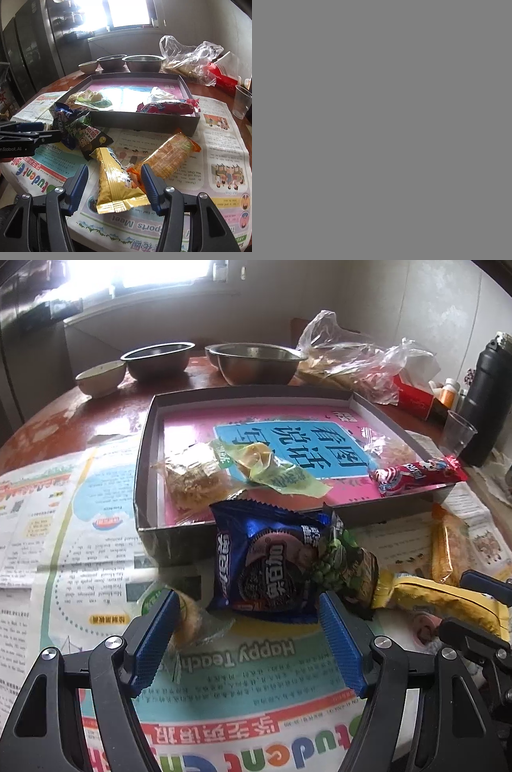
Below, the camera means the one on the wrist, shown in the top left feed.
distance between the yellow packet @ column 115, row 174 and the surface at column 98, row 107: 6.5 inches
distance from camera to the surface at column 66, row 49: 34.1 inches
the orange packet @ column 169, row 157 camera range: 5.3 inches
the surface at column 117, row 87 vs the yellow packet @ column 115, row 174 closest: the yellow packet @ column 115, row 174
